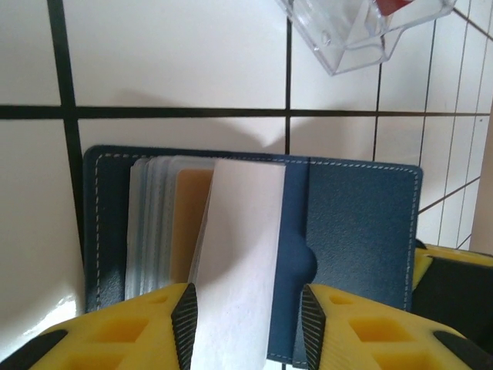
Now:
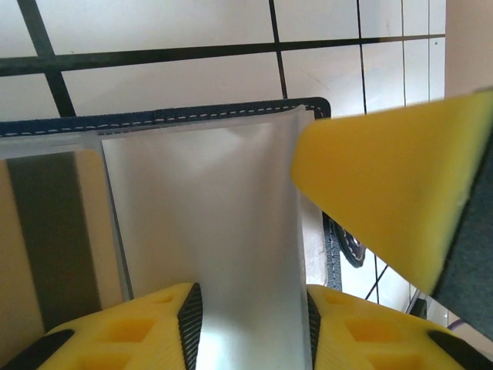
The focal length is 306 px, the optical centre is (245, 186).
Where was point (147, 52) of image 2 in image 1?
[317, 111]
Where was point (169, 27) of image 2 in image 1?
[329, 98]
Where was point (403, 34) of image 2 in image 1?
[455, 111]
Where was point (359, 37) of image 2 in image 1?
[424, 111]
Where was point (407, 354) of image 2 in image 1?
on the gripper
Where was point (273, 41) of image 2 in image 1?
[373, 110]
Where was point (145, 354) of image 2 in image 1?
on the gripper
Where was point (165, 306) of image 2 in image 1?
on the gripper
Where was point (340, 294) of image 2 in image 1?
on the gripper
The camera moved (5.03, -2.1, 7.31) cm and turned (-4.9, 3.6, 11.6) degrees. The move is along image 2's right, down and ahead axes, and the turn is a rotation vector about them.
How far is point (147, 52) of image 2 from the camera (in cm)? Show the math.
Same point in image 1: (317, 111)
Lens distortion: small
Without the rotation = (317, 111) rotated by (4.9, -3.6, -11.6) degrees = (279, 72)
Parallax in x = 279 - 147 = 132 px
Pixels from centre = 279 - 245 = 34 px
Depth = (focal length * move right - pixels from centre * move ahead) / parallax = (306 * 5.03 - 34 * 7.31) / 132 = (1539.18 - 248.54) / 132 = 1290.64 / 132 = 9.8 cm
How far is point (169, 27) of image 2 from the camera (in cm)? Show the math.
Same point in image 1: (329, 98)
Lens distortion: small
Without the rotation = (329, 98) rotated by (4.9, -3.6, -11.6) degrees = (289, 57)
Parallax in x = 289 - 169 = 120 px
Pixels from centre = 289 - 245 = 44 px
Depth = (focal length * move right - pixels from centre * move ahead) / parallax = (306 * 5.03 - 44 * 7.31) / 120 = (1539.18 - 321.64) / 120 = 1217.54 / 120 = 10.1 cm
